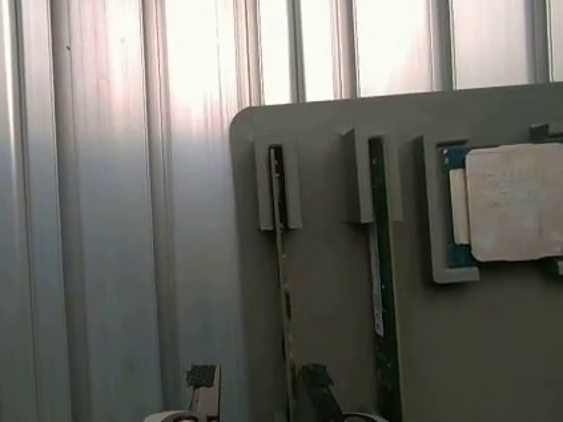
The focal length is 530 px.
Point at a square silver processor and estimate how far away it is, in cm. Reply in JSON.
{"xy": [522, 188], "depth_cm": 19.5}
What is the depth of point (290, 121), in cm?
21.4
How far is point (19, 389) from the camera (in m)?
0.226
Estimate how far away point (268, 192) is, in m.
0.193
